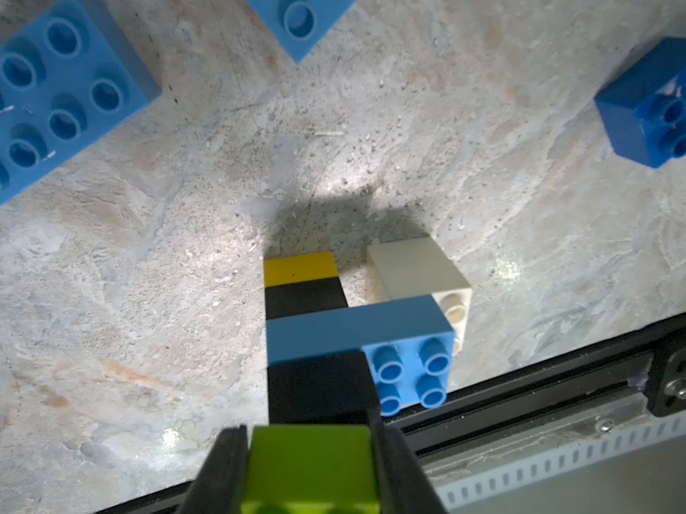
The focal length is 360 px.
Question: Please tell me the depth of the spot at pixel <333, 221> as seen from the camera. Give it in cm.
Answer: 15.9cm

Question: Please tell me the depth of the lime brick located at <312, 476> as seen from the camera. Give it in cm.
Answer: 7.5cm

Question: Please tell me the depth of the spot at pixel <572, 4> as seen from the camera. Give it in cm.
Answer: 13.6cm

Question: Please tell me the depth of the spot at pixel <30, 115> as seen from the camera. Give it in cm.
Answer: 9.9cm

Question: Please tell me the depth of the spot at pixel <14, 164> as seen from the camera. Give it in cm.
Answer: 10.0cm

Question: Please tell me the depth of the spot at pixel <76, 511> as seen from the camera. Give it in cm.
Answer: 22.7cm

